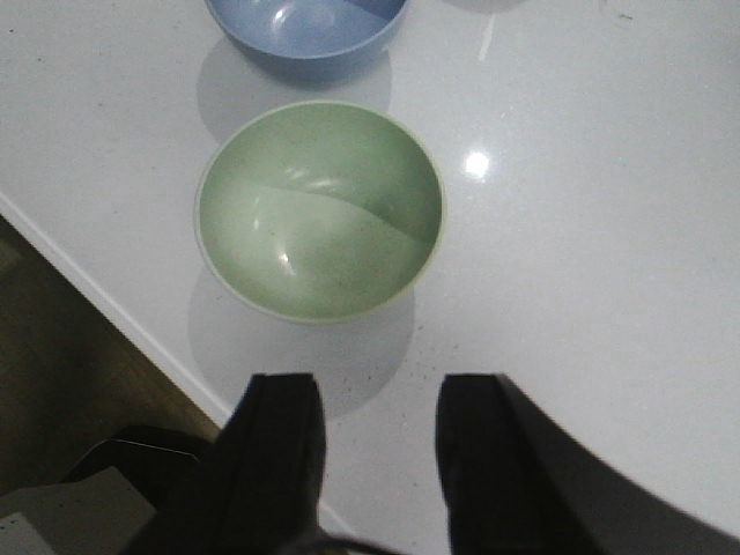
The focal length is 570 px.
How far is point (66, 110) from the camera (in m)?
0.40
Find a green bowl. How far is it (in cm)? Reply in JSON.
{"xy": [319, 207], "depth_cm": 35.3}
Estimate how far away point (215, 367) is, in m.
0.34
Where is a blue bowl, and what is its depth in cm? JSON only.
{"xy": [298, 39], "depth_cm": 41.9}
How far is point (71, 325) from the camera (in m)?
1.17
